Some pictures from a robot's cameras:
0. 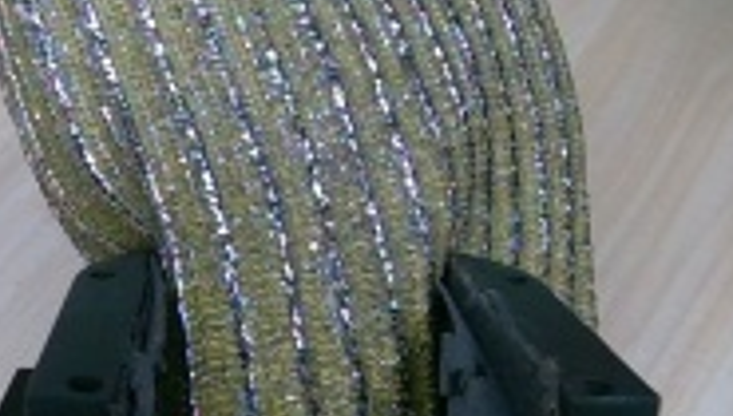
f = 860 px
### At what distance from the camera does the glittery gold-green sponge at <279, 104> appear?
9.9 centimetres.

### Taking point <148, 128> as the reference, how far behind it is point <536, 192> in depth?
2.5 centimetres.

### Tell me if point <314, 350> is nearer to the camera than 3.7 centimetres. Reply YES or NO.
NO.

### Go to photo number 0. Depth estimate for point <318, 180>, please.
9.8 centimetres.

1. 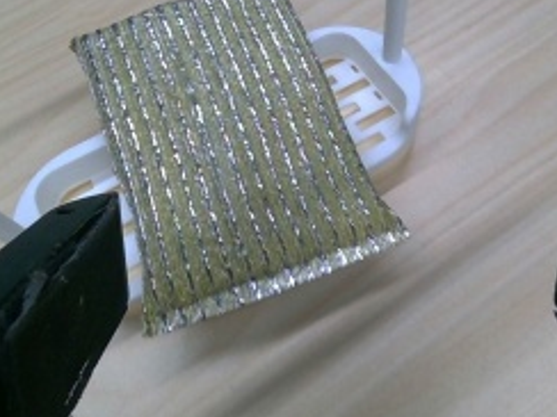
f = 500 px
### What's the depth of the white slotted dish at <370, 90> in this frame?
20.9 centimetres.

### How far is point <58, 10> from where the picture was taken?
26.9 centimetres.

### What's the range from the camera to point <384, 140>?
19.4 centimetres.

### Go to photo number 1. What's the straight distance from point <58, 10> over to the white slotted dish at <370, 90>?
17.9 centimetres.

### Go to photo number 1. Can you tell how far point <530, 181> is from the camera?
19.6 centimetres.

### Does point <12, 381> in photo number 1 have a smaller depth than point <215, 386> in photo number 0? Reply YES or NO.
YES.

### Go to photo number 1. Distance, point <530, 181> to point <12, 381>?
19.3 centimetres.

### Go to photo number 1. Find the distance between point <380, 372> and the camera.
17.4 centimetres.

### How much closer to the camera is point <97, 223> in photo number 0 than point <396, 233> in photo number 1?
7.2 centimetres.

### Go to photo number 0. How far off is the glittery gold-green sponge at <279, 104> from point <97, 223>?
2.5 centimetres.

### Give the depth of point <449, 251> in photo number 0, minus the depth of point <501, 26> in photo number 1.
-12.7 centimetres.

